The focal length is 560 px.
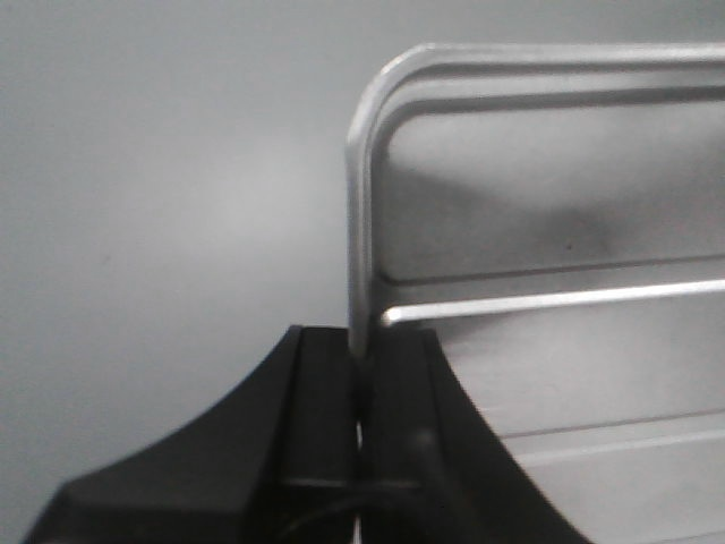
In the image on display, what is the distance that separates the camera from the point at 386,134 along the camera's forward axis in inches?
5.06

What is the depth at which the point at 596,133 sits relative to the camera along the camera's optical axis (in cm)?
13.7

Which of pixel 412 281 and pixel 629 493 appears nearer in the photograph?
pixel 412 281

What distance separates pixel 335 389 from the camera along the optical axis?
98 mm

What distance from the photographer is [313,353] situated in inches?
4.32

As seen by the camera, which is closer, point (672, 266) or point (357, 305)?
point (357, 305)

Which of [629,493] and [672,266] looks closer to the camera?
[672,266]

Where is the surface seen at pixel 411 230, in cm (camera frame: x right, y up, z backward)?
(1.5, 0.4, -13.4)

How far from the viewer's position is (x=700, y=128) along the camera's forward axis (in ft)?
0.460

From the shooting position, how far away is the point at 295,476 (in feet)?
0.252

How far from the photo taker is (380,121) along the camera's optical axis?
126 millimetres

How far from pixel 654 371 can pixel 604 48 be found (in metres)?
0.096

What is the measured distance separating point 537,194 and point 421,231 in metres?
0.030

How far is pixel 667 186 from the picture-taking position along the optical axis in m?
0.143

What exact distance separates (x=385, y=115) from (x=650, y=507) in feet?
0.583

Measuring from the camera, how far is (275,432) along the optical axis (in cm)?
7.8

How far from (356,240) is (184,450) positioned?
0.192ft

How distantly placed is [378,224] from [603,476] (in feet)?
0.399

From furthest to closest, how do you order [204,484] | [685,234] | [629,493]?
[629,493] → [685,234] → [204,484]

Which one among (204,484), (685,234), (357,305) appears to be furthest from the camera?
(685,234)

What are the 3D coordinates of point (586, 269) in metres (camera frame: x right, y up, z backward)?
(0.061, -0.006, -0.146)

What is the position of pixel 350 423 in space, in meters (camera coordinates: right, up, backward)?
(0.000, -0.028, -0.090)
